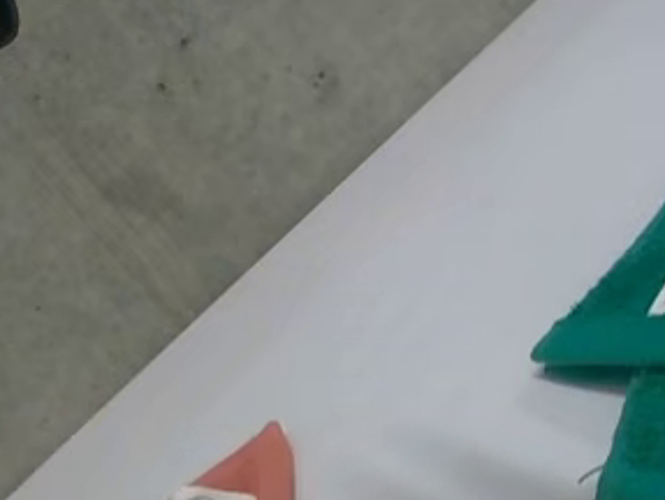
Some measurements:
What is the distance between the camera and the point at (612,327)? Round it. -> 0.30 metres
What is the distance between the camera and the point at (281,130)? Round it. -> 0.74 metres
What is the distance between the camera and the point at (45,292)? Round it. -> 0.67 metres
